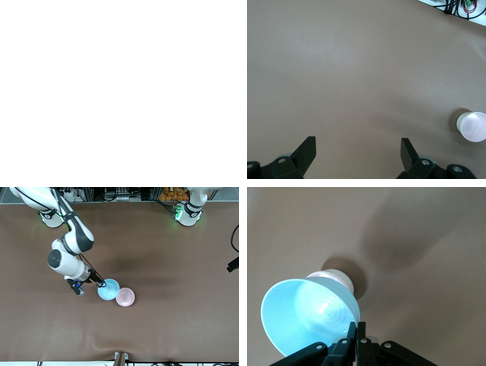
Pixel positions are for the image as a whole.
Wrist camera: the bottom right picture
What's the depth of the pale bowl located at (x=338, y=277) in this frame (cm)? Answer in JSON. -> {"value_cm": 29.8}
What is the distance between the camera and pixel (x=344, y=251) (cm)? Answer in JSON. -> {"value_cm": 31.5}
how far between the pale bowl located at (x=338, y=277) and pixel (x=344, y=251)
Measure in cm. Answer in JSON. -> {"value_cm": 5.9}
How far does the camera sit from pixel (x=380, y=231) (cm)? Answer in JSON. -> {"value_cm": 28.0}
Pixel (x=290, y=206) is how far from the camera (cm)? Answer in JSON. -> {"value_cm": 30.0}
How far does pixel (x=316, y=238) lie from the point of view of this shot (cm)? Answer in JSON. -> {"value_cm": 31.7}
